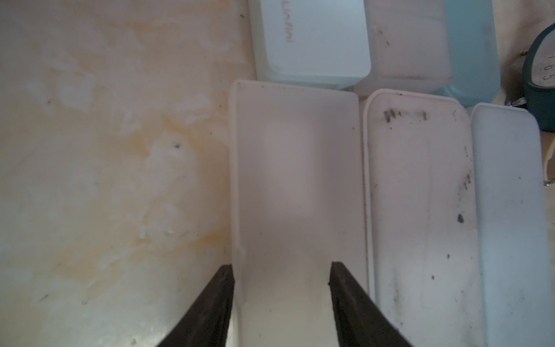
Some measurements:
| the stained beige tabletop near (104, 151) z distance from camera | 9.2 cm. |
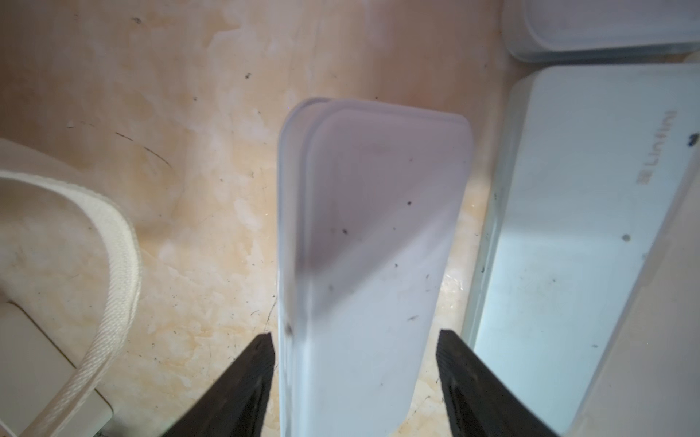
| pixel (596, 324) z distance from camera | 12.4 cm. |
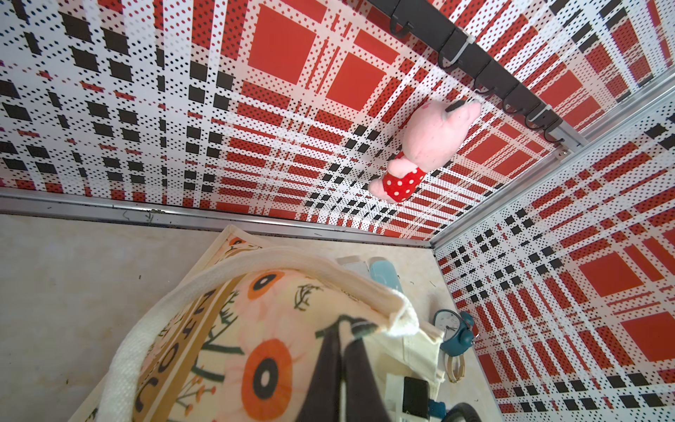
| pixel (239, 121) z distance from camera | 37.7 cm. |
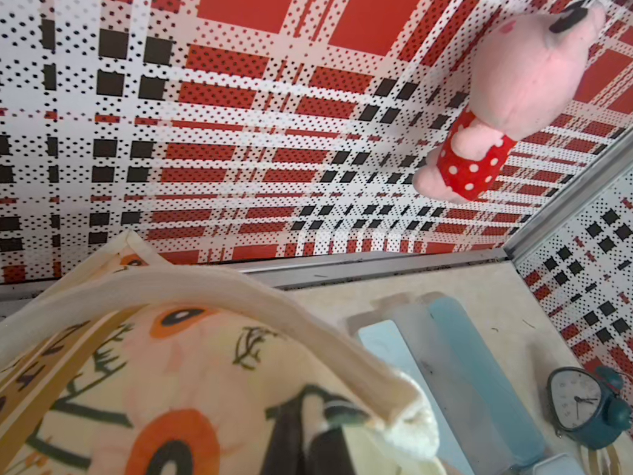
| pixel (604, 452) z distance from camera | 60.7 cm. |
